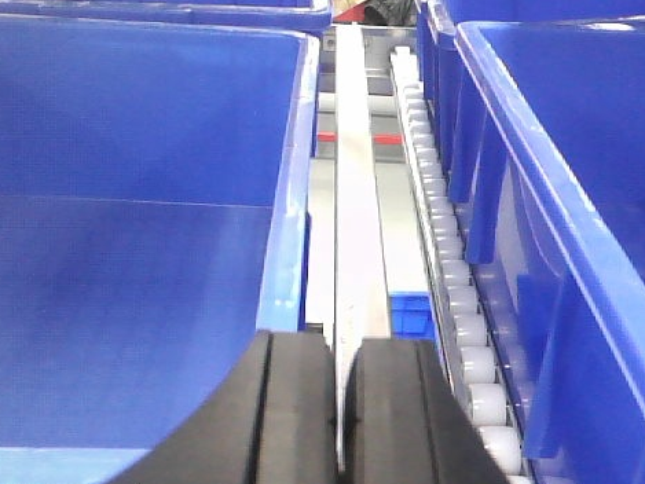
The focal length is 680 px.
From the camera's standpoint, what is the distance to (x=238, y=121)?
0.546m

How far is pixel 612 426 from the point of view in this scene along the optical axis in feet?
0.880

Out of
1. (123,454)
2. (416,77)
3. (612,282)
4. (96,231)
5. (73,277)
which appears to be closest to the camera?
(123,454)

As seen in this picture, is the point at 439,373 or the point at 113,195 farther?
the point at 113,195

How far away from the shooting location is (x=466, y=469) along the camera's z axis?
0.085 m

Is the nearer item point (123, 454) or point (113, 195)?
point (123, 454)

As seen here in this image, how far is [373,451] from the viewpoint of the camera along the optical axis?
88 millimetres

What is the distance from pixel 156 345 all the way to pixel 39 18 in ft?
0.850

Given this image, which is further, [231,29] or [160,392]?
[231,29]

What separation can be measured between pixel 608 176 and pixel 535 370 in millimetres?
281

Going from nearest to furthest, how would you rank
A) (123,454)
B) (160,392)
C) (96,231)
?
(123,454) → (160,392) → (96,231)

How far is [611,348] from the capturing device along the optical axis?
0.790 feet

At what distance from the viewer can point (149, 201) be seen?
58.9 centimetres

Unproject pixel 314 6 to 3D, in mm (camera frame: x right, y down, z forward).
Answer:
(-7, -195, 561)

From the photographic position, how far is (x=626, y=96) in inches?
22.37

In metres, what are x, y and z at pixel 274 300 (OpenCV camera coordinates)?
(-0.018, 0.021, 0.249)

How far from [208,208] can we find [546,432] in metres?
0.337

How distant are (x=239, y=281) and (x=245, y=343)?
0.215ft

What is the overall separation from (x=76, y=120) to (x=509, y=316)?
0.366 metres

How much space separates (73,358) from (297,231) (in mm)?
224

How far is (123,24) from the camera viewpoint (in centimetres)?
50.7

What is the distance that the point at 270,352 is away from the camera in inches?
4.36

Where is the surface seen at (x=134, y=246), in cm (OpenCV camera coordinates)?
(-14.9, 0.4, 53.9)
